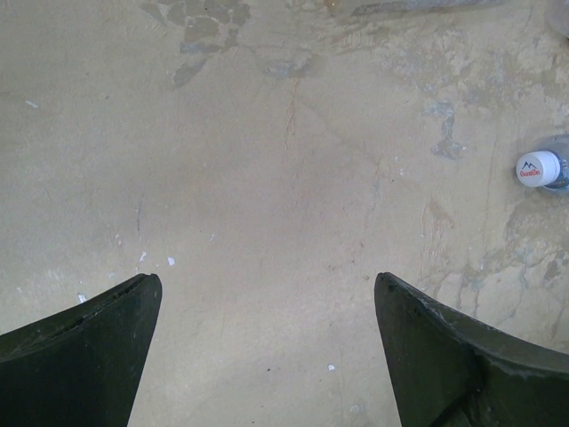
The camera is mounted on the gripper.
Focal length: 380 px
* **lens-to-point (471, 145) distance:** 36.8 centimeters.
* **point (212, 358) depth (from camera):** 31.0 centimeters.
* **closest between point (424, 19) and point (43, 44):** Point (43, 44).
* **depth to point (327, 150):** 33.6 centimeters.
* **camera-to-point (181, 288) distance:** 30.7 centimeters.
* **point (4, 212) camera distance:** 28.1 centimeters.
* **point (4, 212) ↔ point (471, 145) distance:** 40.2 centimeters.
